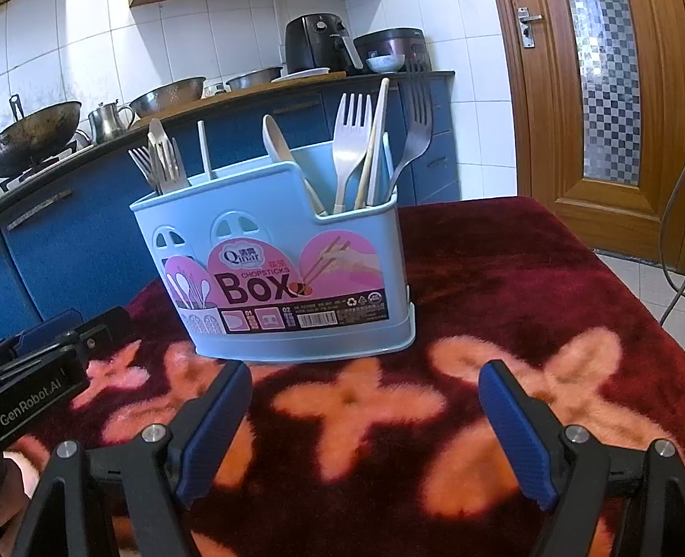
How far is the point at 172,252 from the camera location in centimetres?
22.7

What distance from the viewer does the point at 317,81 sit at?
0.81 m

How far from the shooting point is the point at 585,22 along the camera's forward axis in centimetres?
76.6

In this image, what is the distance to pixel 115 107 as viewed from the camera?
2.567ft

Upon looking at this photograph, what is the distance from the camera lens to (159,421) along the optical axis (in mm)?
207

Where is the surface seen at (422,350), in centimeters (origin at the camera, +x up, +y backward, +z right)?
(-5.0, -23.2, 5.6)

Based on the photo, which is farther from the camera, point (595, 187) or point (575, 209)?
point (575, 209)

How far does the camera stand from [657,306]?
32.71 inches

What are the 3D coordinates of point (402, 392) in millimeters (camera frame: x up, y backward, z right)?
(-69, -198, 36)

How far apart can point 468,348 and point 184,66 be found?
4.298 feet

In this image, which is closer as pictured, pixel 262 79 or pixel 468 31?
pixel 262 79

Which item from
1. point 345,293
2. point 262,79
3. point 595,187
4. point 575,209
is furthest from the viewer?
point 575,209

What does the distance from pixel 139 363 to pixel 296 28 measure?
1.23m

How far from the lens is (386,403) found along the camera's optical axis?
0.19 metres

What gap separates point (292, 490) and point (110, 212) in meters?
0.64

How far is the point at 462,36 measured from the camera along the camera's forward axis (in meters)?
1.15

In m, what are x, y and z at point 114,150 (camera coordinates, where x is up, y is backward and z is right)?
(0.244, -0.526, -0.450)

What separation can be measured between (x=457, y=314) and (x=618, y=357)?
131mm

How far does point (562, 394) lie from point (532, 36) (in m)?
1.43

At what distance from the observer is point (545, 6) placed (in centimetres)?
83.2

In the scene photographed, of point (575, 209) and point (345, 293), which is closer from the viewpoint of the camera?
point (345, 293)

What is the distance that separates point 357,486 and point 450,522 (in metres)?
0.05

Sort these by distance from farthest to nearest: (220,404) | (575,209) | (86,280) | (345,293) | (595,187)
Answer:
(575,209), (595,187), (86,280), (345,293), (220,404)
